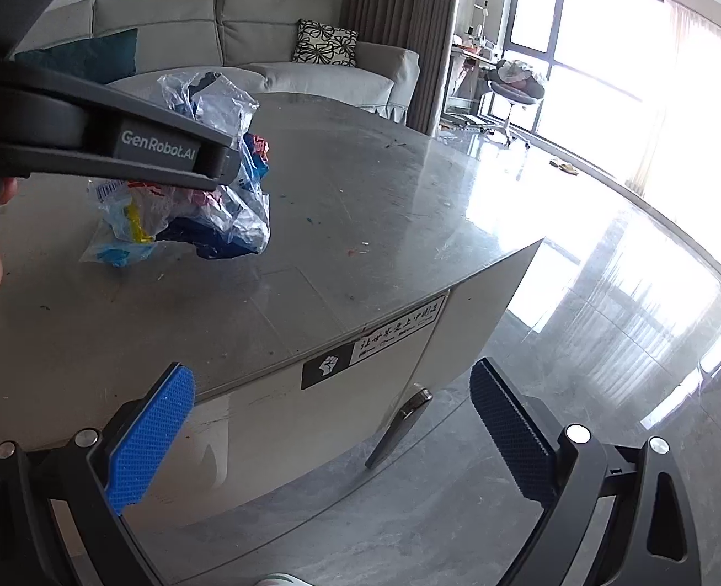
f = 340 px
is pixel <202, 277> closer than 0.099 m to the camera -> No.
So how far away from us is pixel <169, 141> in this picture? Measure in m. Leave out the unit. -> 0.07
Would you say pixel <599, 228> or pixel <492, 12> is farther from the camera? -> pixel <492, 12>
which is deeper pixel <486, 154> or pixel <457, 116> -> pixel <457, 116>
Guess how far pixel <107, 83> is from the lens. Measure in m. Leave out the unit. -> 0.99
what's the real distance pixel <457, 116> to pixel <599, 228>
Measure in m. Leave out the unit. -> 1.86
